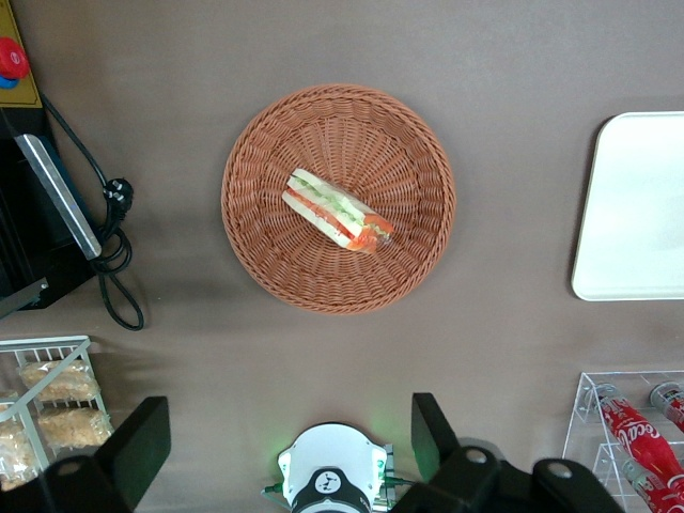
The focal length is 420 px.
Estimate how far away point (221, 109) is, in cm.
53.3
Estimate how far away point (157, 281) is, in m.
0.617
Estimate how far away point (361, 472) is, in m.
0.663
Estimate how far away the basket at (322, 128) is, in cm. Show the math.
True span ≈ 29.2 cm
Edge pixels: (221, 199), (455, 199)
Apparent span = 455 - 221 = 234 px
Distance = focal length · true span / apparent span = 420 · 29.2 / 234 = 52.4 cm
